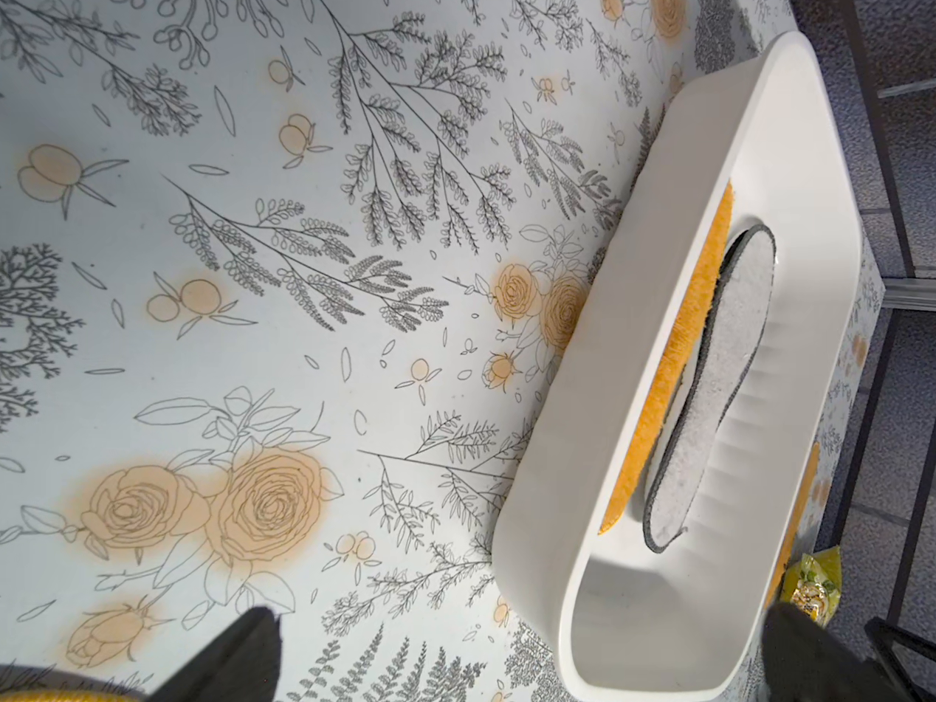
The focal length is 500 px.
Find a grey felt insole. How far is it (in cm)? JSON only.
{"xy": [731, 336], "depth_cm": 38.3}
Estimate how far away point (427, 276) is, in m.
0.221
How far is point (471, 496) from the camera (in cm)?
25.7
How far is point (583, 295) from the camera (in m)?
0.292
